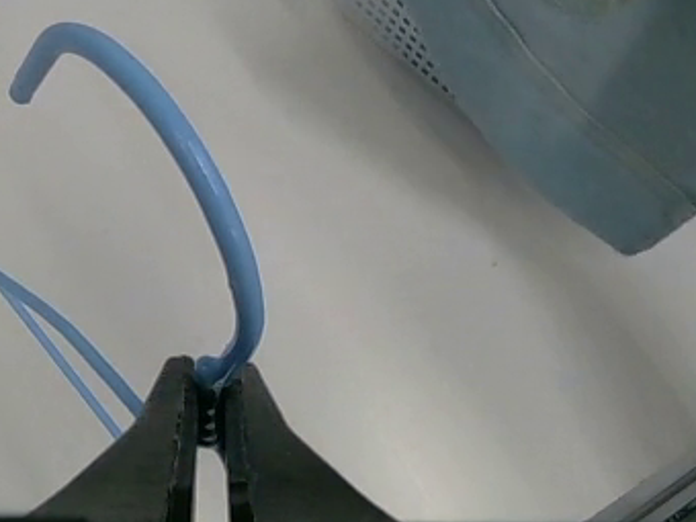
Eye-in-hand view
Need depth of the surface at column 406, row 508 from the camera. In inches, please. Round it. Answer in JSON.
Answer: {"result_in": 21}
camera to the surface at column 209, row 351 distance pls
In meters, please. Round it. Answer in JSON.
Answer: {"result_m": 0.53}
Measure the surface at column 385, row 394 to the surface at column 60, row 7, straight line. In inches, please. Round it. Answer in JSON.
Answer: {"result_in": 15}
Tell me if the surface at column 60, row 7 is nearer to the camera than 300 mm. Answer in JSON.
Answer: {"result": false}
